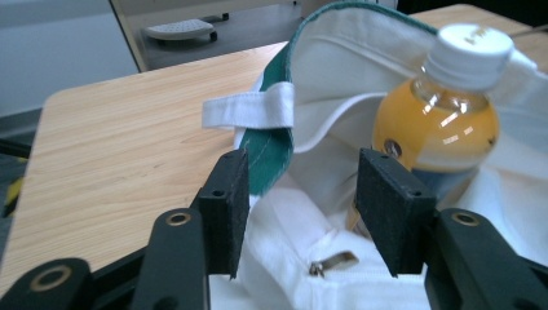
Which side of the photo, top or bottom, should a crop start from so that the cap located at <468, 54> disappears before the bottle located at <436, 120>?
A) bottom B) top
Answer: B
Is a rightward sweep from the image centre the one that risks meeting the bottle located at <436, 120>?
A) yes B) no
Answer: A
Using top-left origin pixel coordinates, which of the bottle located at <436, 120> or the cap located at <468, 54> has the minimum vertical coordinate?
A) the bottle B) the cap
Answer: B
